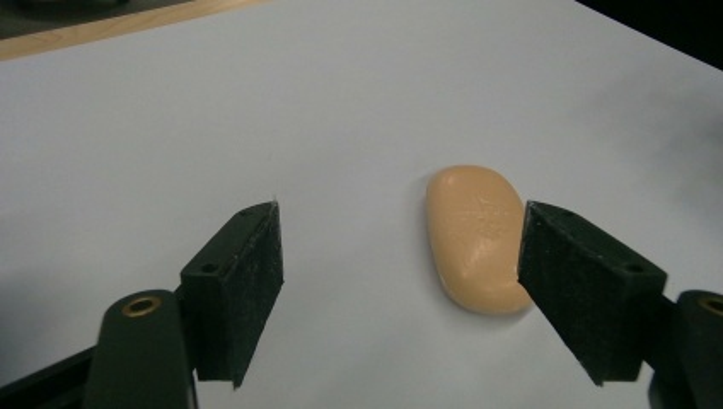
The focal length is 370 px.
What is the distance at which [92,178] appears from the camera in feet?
0.732

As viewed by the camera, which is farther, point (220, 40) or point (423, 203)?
point (220, 40)

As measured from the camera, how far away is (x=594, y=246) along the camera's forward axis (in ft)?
0.247

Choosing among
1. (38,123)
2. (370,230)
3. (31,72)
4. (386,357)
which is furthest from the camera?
(31,72)

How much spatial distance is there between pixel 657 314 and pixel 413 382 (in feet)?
0.400

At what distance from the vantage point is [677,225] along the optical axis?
0.764 feet

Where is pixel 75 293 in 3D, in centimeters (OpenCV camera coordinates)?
(-14.1, 4.4, 18.0)

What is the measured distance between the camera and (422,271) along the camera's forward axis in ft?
0.660

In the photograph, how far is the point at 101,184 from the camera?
22.1 centimetres

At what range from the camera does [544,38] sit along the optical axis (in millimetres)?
367

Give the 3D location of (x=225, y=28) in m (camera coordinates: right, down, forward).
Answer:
(-0.124, -0.162, 0.336)

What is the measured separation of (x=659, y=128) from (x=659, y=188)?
7.2cm

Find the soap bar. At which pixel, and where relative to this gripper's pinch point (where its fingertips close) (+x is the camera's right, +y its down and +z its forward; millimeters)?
(473,236), offset (47, 8, 75)

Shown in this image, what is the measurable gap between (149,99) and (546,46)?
1.162 ft

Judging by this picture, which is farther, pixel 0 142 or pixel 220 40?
pixel 220 40

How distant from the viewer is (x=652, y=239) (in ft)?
0.740

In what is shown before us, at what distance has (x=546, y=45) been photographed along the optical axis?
0.359 meters

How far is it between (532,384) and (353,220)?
0.122 m
